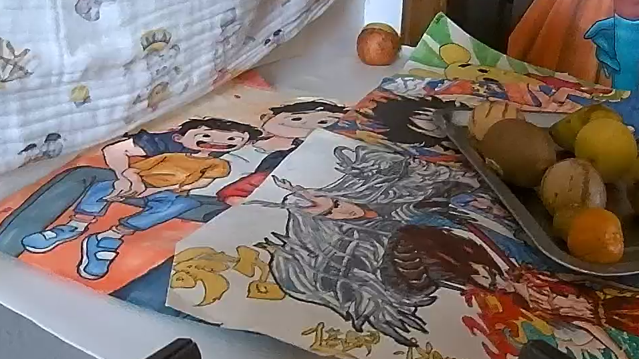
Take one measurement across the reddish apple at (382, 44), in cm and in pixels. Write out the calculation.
Actual size: about 6.9 cm
Endpoints: (356, 44), (401, 44)
Size in the image = 401 - 356 = 45 px
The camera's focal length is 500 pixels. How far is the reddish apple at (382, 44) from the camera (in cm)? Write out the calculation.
Depth = focal length * actual size / size in the image = 500 * 6.9 / 45 = 76.7 cm
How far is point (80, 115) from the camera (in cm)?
30.5
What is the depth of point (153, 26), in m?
0.342
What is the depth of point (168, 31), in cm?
35.9
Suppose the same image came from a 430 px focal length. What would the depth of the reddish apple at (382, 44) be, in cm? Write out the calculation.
Depth = focal length * actual size / size in the image = 430 * 6.9 / 45 = 65.9 cm
